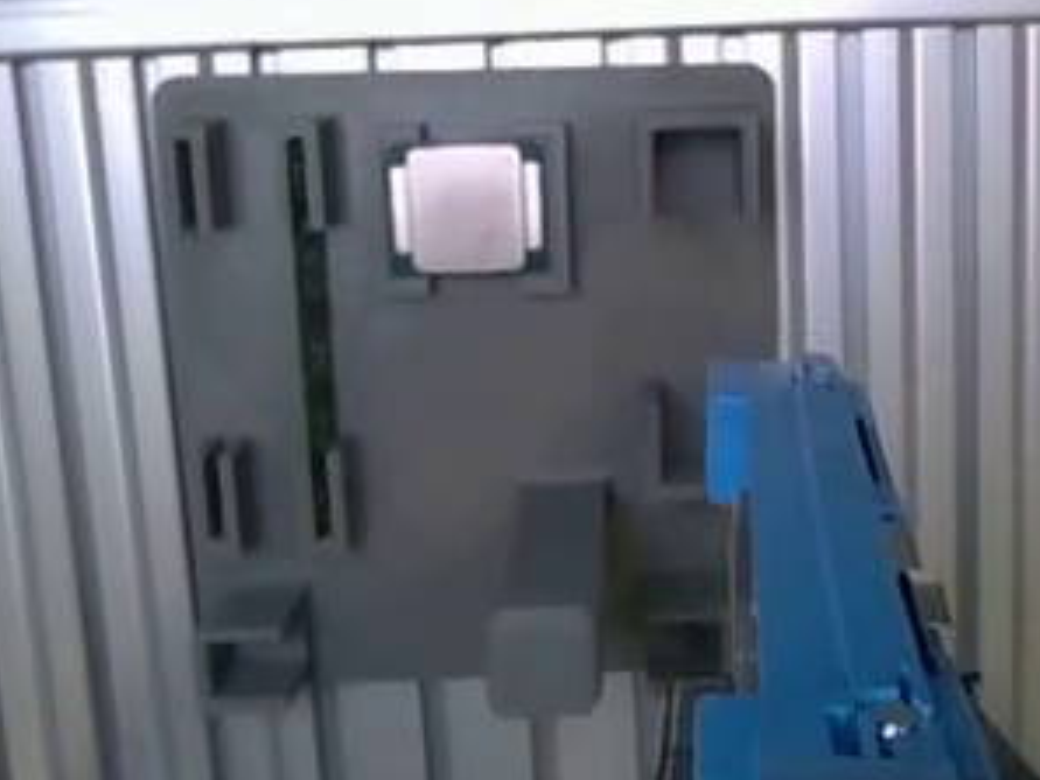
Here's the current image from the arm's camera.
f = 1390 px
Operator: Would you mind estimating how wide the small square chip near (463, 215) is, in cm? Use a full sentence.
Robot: The breadth of the small square chip near (463, 215) is about 5.1 centimetres.
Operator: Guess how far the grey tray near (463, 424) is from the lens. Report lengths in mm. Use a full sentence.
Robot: Along the camera's viewing axis, the grey tray near (463, 424) is 478 millimetres out.
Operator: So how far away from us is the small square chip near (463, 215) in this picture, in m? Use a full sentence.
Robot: The estimated depth of the small square chip near (463, 215) from the camera is 0.458 metres.
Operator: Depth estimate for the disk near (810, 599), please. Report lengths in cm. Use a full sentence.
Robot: The distance between the lens and the disk near (810, 599) is 15.8 centimetres.
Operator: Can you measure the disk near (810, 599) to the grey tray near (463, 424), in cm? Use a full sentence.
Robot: As the crow flies, the disk near (810, 599) to the grey tray near (463, 424) is 33.3 centimetres.
